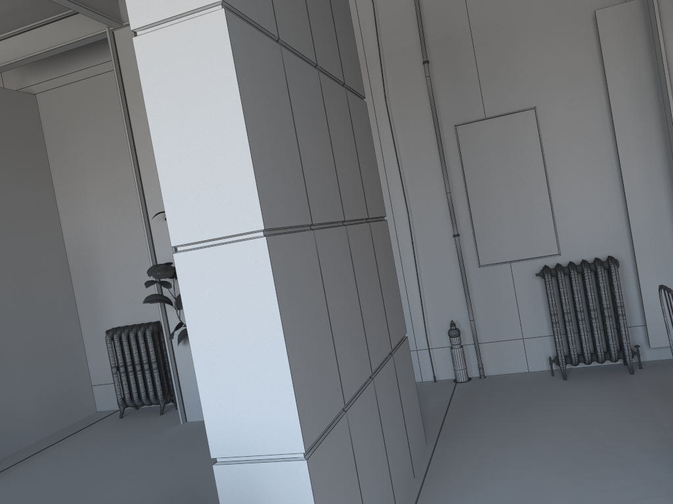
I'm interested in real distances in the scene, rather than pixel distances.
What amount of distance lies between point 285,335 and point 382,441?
1.24 m

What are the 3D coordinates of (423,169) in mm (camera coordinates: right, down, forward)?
(820, -777, 5487)

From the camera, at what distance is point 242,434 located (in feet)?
7.12

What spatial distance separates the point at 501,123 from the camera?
5240 millimetres

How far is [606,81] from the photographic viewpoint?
482cm

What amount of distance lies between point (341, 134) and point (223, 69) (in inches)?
49.3

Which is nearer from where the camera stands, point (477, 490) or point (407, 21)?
point (477, 490)

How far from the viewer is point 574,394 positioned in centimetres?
454

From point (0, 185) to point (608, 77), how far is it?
593 centimetres

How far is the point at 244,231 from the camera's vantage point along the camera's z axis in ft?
6.89

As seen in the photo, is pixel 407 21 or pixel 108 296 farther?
pixel 108 296

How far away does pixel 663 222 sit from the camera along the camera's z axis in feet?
15.7

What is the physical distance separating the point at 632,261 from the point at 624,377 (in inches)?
39.7

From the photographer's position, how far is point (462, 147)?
17.6 ft

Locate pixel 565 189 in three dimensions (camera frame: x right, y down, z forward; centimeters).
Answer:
(202, -55, 514)

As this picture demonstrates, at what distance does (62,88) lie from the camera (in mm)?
6611

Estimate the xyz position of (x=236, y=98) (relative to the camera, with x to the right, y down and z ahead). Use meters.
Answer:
(-0.36, -0.54, 2.07)

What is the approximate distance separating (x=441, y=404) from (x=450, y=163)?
218 cm

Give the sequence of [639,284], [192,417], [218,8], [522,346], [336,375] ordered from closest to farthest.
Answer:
1. [218,8]
2. [336,375]
3. [639,284]
4. [522,346]
5. [192,417]

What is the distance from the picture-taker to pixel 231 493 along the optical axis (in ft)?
7.24

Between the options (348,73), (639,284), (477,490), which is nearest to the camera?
(477,490)

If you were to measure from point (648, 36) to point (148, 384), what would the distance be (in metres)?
5.70

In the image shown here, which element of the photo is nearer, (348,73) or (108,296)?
(348,73)
